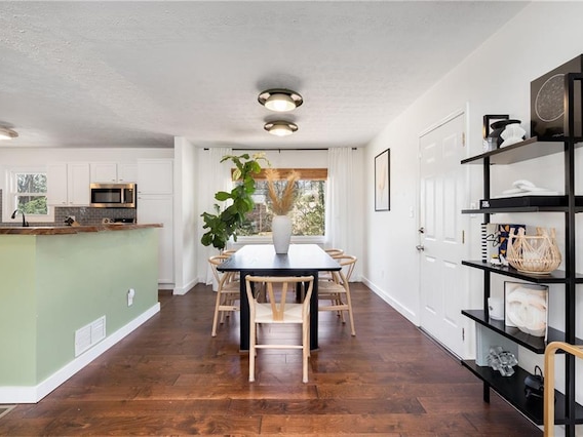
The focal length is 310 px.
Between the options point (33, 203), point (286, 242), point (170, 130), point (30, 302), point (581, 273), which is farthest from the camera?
point (33, 203)

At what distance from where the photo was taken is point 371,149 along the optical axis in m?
5.32

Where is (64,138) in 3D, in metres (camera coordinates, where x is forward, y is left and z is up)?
(4.95, 3.75, 1.31)

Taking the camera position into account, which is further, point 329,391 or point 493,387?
point 329,391

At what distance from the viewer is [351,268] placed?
344cm

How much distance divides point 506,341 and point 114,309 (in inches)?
130

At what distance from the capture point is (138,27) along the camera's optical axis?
2.03m

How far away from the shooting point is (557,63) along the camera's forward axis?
5.54 feet

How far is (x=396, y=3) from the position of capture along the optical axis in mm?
1845

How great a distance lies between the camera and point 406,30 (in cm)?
211

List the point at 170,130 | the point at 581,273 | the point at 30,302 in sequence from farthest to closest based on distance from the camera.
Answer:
1. the point at 170,130
2. the point at 30,302
3. the point at 581,273

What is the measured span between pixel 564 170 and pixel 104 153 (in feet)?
21.0

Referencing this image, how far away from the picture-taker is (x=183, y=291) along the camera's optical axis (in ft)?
16.2

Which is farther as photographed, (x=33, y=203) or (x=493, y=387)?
(x=33, y=203)

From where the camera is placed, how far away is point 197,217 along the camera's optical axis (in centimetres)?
559

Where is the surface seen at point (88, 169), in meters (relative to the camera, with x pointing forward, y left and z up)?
(5.37, 3.62, 0.87)

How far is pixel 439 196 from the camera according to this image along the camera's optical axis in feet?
9.65

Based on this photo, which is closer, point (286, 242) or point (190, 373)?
point (190, 373)

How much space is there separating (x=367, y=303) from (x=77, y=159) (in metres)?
5.76

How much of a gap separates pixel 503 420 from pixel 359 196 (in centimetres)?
423

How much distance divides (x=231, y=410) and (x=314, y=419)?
530 mm

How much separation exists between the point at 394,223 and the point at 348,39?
8.47ft

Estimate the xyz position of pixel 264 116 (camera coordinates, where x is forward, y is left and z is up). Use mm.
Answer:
(3919, 355, 1314)
